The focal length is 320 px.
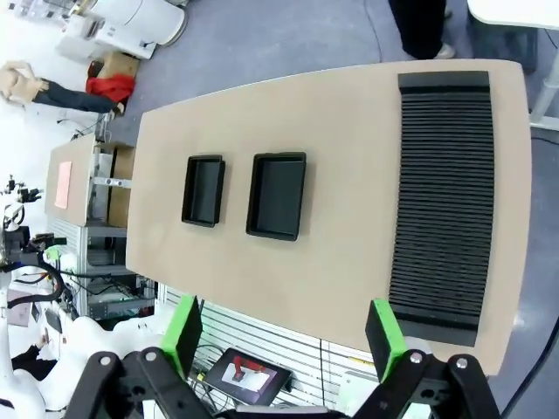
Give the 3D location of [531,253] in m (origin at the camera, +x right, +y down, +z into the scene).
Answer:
(1.091, 0.152, 1.030)

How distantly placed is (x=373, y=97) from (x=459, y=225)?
31.3cm

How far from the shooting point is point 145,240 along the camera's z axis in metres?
1.02

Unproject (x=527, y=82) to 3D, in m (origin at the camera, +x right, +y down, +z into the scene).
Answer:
(1.167, -0.637, 1.024)

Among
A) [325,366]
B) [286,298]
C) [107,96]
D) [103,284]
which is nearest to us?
[286,298]

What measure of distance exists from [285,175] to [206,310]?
0.59m

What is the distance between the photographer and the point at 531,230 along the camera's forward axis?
1034 mm

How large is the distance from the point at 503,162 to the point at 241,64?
1923 millimetres

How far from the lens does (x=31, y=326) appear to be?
7.595 ft

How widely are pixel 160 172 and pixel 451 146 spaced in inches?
33.86

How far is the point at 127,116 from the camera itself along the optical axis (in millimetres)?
2828

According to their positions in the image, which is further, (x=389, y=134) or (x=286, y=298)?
(x=286, y=298)

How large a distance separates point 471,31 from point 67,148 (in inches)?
108.63

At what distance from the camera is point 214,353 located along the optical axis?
1.00 m

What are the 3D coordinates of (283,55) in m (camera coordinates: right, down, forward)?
(0.027, -1.027, 1.784)

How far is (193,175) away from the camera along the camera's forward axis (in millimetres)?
874

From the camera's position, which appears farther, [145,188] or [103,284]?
[103,284]

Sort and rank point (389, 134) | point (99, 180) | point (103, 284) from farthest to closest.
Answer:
point (103, 284), point (99, 180), point (389, 134)

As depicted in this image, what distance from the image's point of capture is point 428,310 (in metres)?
0.50

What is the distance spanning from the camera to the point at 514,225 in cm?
43.4

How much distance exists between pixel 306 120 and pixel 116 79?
278.5 cm

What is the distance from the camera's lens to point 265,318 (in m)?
0.72

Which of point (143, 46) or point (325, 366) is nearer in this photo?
point (325, 366)
